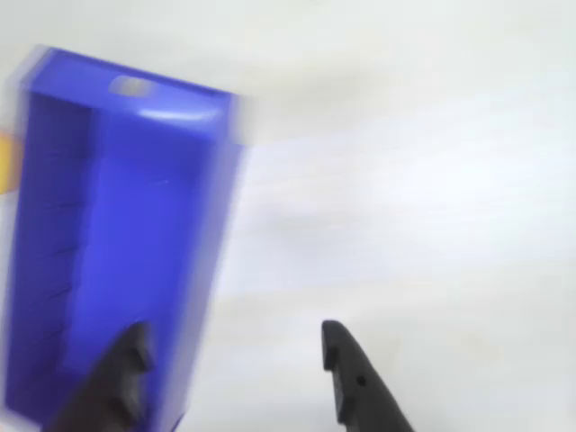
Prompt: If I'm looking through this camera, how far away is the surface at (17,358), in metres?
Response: 0.209 m

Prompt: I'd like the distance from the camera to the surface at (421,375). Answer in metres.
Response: 0.199 m

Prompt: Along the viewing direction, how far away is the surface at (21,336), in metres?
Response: 0.207 m

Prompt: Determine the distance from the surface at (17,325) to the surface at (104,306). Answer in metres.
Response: 0.052 m

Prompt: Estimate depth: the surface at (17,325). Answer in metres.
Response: 0.202 m

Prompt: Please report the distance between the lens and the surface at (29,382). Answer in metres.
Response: 0.222 m

